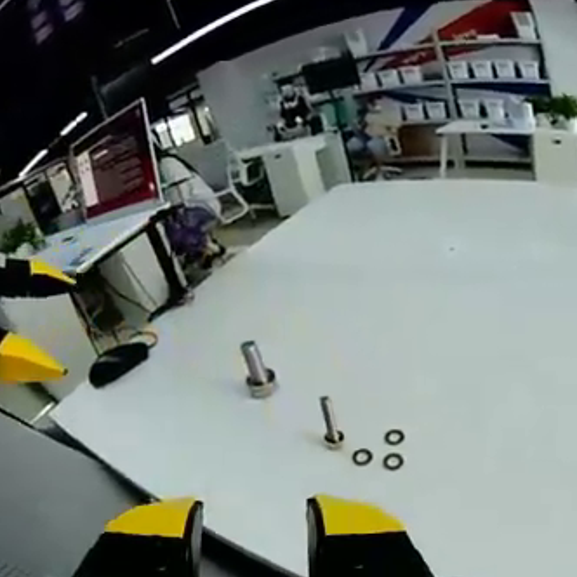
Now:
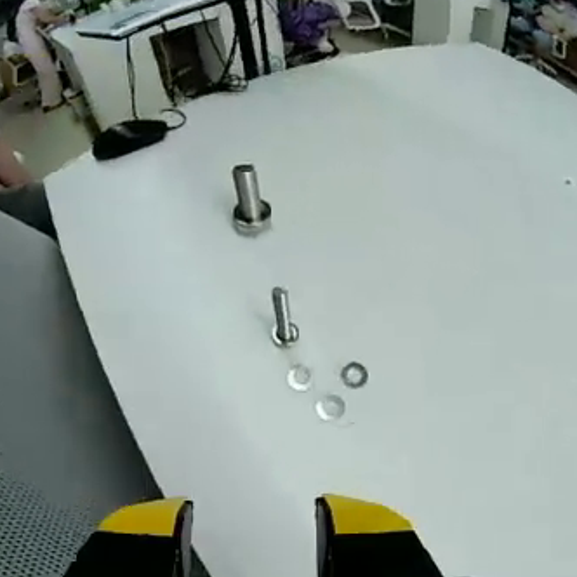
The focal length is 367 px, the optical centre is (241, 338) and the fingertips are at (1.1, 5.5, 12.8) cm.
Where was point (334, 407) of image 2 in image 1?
[396, 461]
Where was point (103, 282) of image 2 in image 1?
[160, 464]
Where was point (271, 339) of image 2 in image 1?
[326, 446]
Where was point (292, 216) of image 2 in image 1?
[290, 373]
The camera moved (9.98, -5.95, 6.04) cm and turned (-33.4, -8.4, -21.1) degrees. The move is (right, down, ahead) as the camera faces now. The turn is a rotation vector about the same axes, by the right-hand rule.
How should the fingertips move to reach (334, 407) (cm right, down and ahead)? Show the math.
Same point in image 1: (396, 461)
Lens distortion: too large to triangulate
Estimated depth: about 23.5 cm
Right of the camera: about 6.2 cm
Down from the camera: about 4.6 cm
From the fingertips = (right, down, depth) - fingertips = (6.2, 4.6, 23.5) - (1.1, 5.5, 12.8) = (5.1, -0.9, 10.7) cm
Is that point where the fingertips would close? no
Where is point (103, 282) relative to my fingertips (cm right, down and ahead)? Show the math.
Same point in image 1: (160, 464)
Lens distortion: small
Without the rotation = (160, 464) rotated by (33.4, 8.4, 21.1) degrees = (217, 220)
Parallax in x = 217 - 103 = 114 px
Pixels from centre = 217 - 241 = -24 px
Depth = (focal length * move right - pixels from centre * move ahead) / parallax = (367 * 9.98 - (-24) * 6.04) / 114 = (3662.66 - (-144.96)) / 114 = 3807.62 / 114 = 33.4 cm
Right of the camera: about -13.3 cm
Down from the camera: about -5.4 cm
From the fingertips = (right, down, depth) - fingertips = (-13.3, -5.4, 33.4) - (1.1, 5.5, 12.8) = (-14.4, -10.9, 20.6) cm
Is that point where the fingertips would close? no
